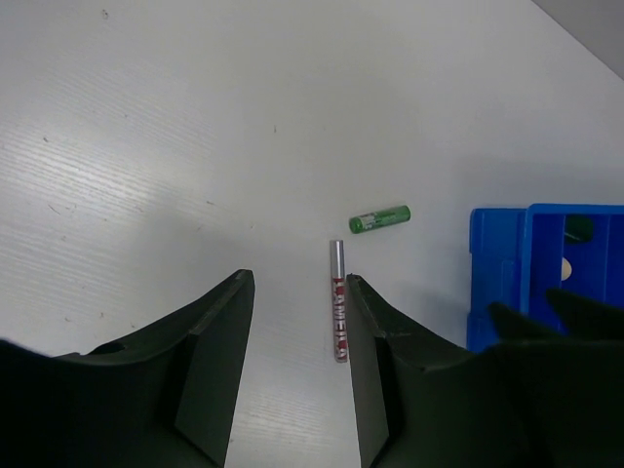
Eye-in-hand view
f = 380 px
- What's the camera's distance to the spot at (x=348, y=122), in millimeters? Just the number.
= 404
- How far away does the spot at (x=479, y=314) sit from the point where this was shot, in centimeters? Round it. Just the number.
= 47
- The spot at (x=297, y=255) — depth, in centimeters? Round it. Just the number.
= 39
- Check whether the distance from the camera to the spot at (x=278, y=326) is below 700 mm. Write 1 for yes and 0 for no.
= 1
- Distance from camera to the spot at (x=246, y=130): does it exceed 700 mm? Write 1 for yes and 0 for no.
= 0
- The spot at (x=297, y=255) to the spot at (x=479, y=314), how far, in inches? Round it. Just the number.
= 10
